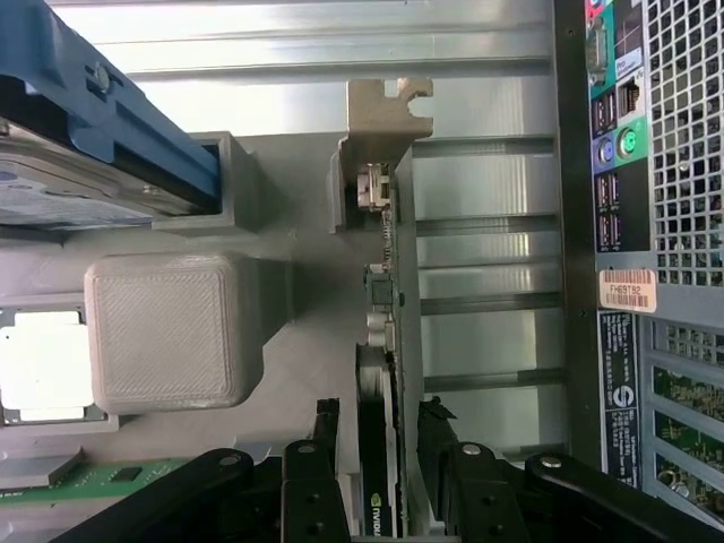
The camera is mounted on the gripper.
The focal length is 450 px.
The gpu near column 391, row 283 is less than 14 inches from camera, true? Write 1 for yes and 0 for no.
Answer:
1
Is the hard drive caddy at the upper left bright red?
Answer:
No, the caddy is blue.
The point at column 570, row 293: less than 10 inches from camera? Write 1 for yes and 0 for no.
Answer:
1
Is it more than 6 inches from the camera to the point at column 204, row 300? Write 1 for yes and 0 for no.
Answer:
0
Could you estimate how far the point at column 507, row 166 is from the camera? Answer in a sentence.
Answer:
The range from the camera to the point at column 507, row 166 is 8.9 inches.
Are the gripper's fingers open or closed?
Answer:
The gripper's fingers are open, with a gap between them.
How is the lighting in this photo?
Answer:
Bright, with some glare
